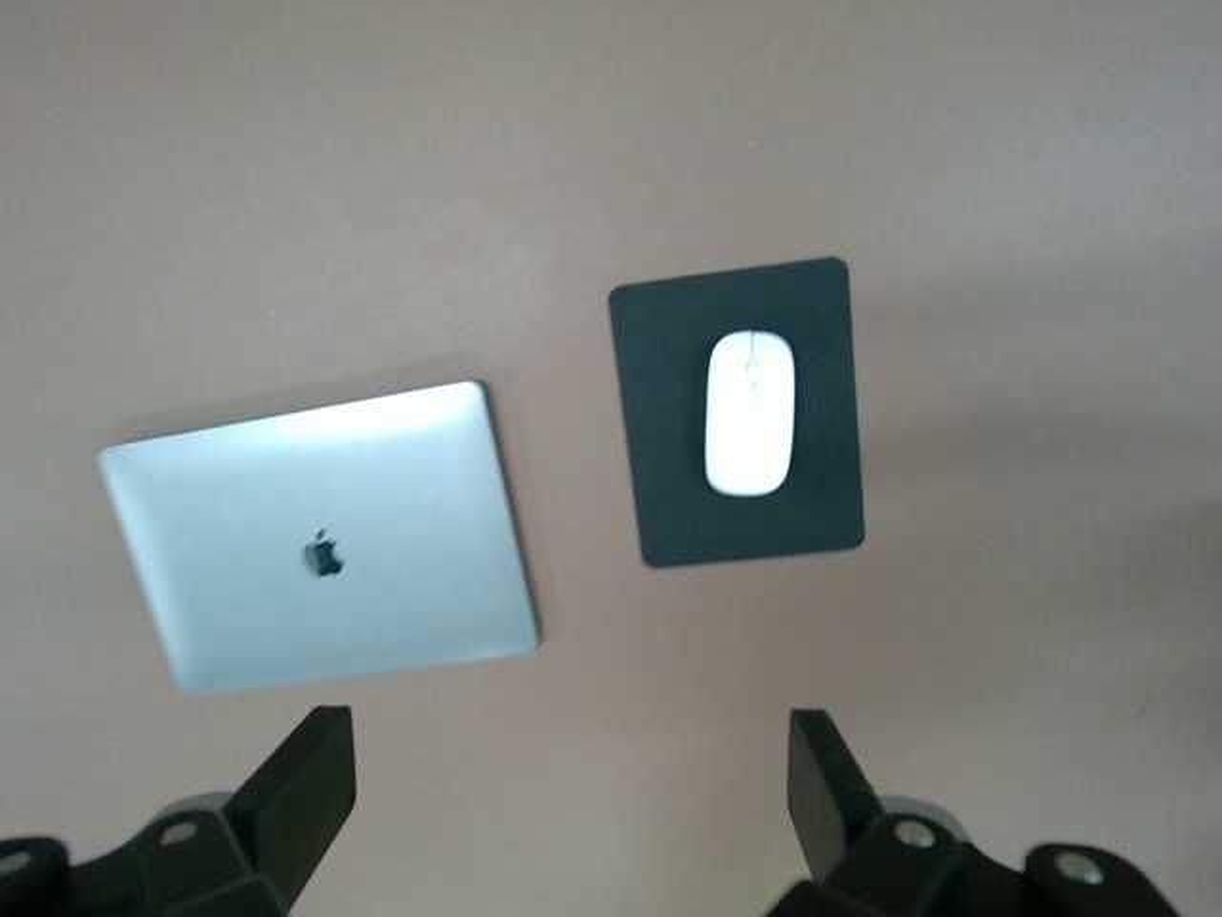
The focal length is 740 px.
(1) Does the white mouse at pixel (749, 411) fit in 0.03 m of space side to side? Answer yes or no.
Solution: No.
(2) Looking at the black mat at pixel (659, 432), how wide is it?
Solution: 0.164 m.
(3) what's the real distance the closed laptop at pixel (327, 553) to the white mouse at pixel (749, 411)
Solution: 0.335 m.
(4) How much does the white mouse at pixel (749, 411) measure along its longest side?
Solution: 0.113 m.
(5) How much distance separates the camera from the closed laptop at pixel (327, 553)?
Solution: 0.567 m.
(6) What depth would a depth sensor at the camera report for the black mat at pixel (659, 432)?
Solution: 0.533 m.
